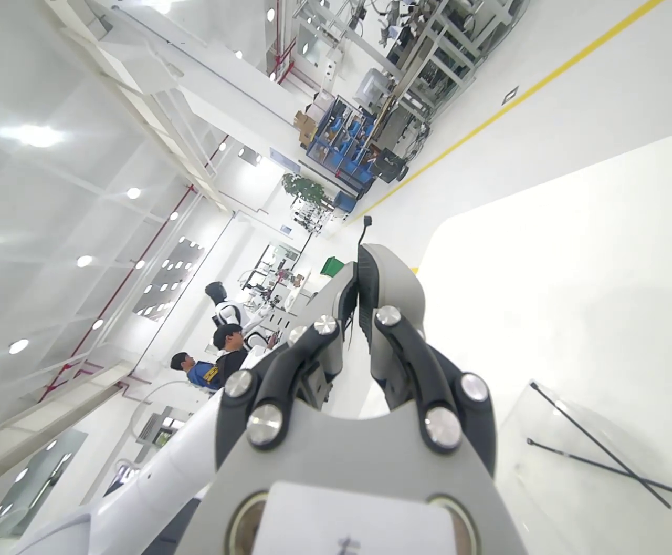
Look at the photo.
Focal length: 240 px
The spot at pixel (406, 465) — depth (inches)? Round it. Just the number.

2

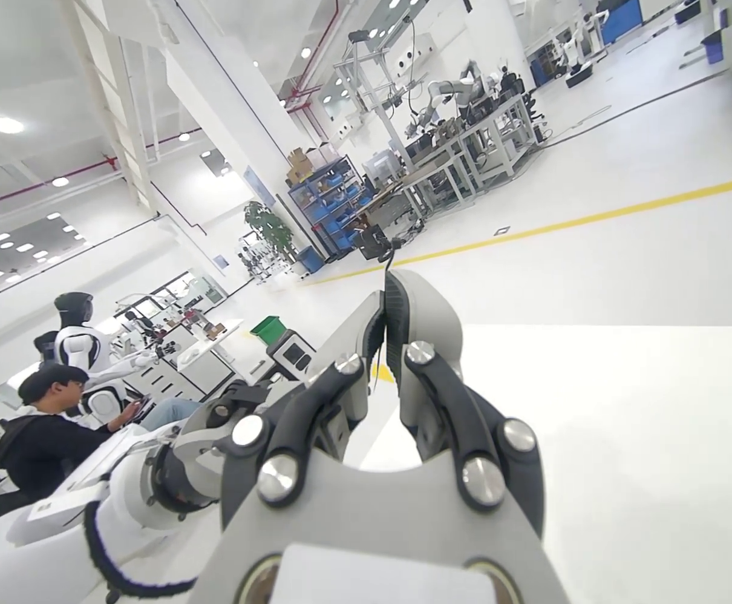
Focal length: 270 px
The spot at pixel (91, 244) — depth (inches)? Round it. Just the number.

229

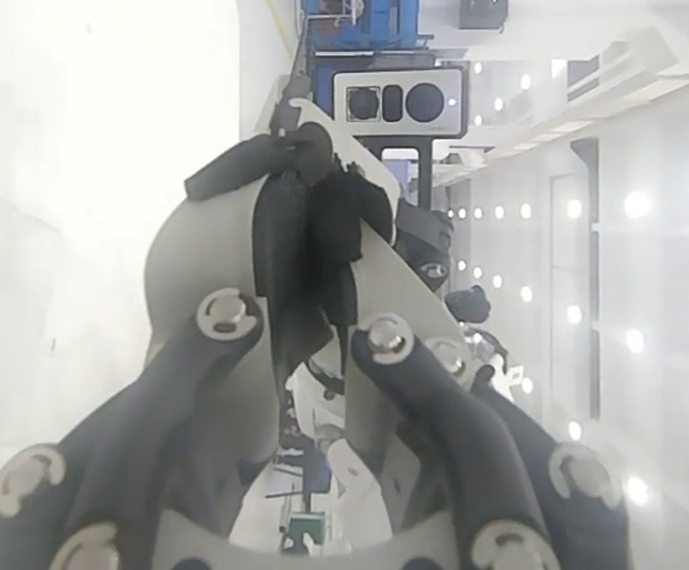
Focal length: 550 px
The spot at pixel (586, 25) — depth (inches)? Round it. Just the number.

189

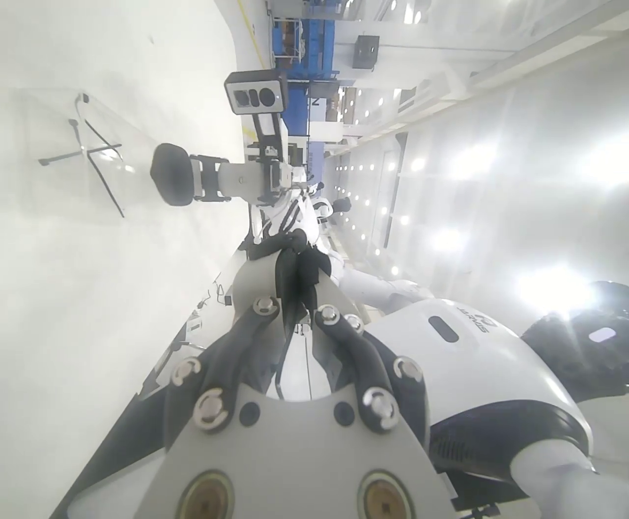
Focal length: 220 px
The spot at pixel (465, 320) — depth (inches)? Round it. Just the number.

16

